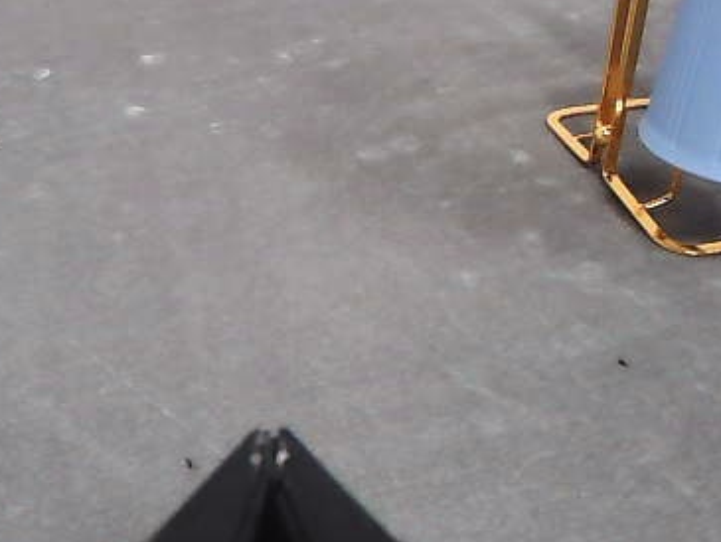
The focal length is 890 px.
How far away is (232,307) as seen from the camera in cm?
32.9

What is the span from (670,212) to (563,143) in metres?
0.07

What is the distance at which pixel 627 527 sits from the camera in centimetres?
25.2

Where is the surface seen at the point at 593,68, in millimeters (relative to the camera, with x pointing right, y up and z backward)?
(124, 109, -499)

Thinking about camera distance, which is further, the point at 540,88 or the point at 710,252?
the point at 540,88

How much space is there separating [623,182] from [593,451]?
16.0cm

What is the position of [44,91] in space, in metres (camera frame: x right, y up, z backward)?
(-0.175, 0.099, -0.483)

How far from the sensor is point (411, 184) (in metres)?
0.40

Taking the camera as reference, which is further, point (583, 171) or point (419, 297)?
point (583, 171)

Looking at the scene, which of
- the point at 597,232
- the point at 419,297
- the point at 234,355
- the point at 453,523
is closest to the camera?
the point at 453,523

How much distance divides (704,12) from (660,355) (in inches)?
4.47

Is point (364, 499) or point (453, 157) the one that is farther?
point (453, 157)

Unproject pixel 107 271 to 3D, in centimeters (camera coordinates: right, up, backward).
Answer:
(-10.0, 0.0, -34.6)

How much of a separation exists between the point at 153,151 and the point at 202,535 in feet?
1.16

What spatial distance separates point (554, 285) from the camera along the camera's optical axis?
340 millimetres

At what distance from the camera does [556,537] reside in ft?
0.82

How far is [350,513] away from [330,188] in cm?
30.3

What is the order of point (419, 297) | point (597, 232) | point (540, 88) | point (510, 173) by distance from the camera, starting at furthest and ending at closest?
point (540, 88)
point (510, 173)
point (597, 232)
point (419, 297)

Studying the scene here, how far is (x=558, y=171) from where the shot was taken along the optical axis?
0.41 m

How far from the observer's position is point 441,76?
0.49 m

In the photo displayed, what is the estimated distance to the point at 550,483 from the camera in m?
0.26

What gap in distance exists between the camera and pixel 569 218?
377mm

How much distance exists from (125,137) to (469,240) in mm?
185
